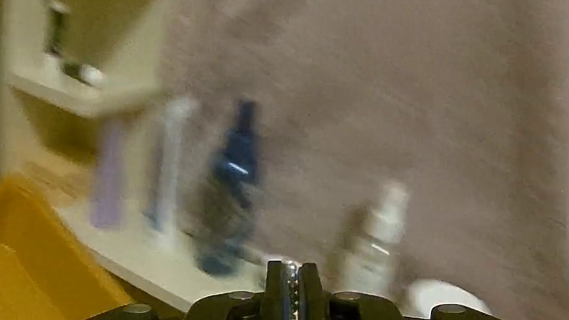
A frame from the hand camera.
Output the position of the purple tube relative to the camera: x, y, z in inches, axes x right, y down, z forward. [-6.4, 0.6, 16.0]
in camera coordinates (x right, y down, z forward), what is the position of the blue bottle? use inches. [-1.9, 1.0, 14.6]
